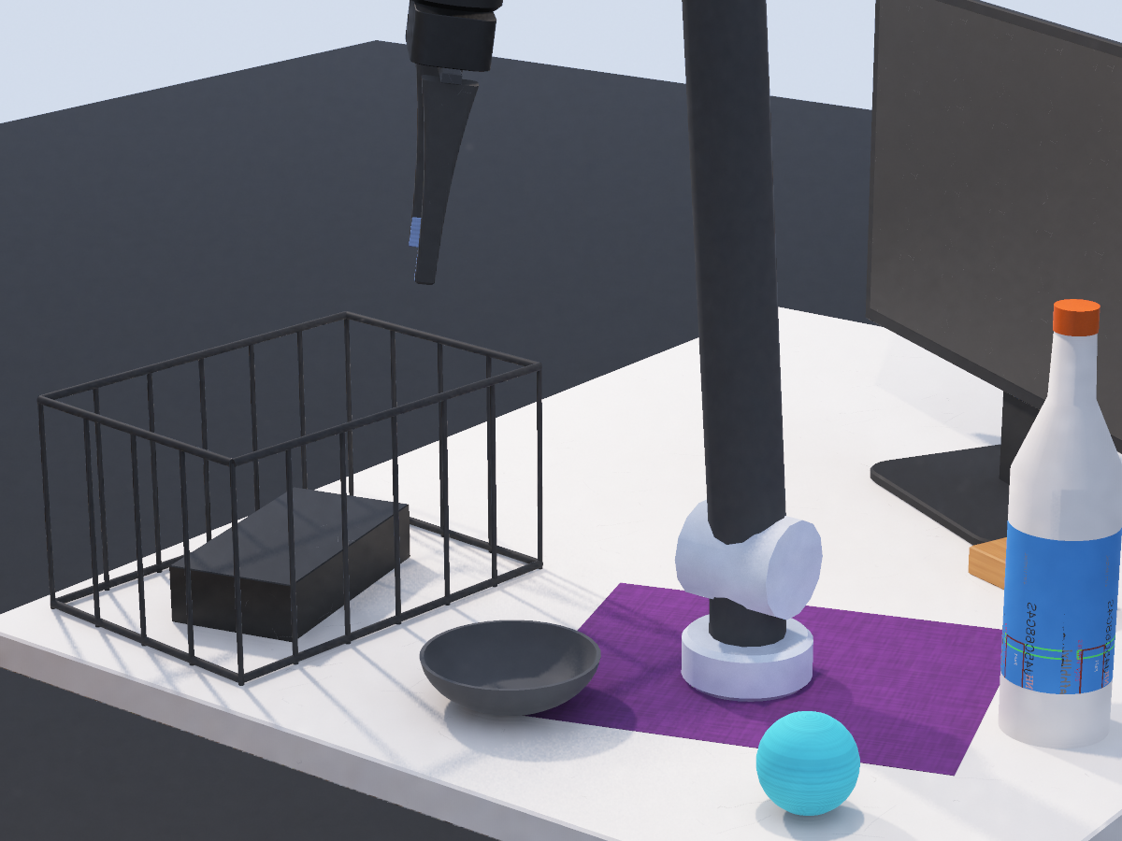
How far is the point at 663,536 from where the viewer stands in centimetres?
229.1

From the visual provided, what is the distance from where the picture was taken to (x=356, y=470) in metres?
4.542

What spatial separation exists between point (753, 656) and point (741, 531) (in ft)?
0.295

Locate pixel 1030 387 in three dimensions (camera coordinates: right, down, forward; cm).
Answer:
(38.7, -2.7, 230.8)

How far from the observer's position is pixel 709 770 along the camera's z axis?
1.867 metres

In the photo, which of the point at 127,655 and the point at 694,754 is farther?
the point at 127,655

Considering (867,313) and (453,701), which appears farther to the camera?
(867,313)

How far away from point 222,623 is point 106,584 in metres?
0.129

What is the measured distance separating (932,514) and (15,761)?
5.144ft

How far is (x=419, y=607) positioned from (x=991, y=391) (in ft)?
2.507

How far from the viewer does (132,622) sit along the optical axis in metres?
2.118

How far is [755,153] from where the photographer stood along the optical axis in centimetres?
184.8

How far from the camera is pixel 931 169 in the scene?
2418 mm

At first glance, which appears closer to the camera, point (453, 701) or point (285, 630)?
point (453, 701)

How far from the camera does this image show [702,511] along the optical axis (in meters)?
1.984

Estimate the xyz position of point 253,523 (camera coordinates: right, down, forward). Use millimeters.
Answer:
(-240, 81, 2191)

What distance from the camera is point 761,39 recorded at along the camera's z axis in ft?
5.991
